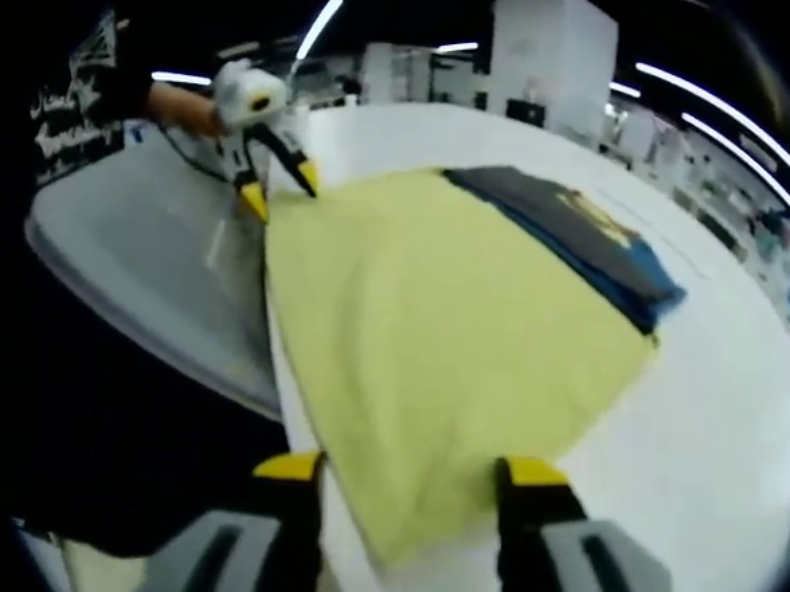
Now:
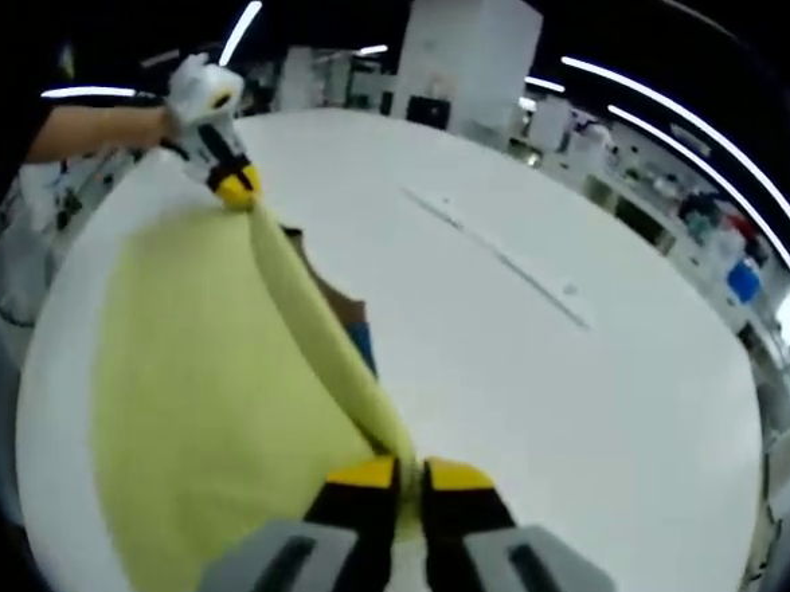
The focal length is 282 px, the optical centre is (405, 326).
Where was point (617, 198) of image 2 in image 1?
[697, 210]
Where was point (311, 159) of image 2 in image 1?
[504, 146]
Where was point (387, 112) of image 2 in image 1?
[483, 111]
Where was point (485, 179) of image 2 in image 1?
[622, 183]
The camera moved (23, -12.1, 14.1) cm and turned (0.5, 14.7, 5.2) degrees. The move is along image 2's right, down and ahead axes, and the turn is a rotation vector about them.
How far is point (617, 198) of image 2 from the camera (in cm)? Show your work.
Match in image 1: (697, 210)
Lens distortion: too large to triangulate
Depth ≈ 205.3 cm
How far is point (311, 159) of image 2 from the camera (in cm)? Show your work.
Match in image 1: (504, 146)
Lens distortion: too large to triangulate
Depth ≈ 44.7 cm
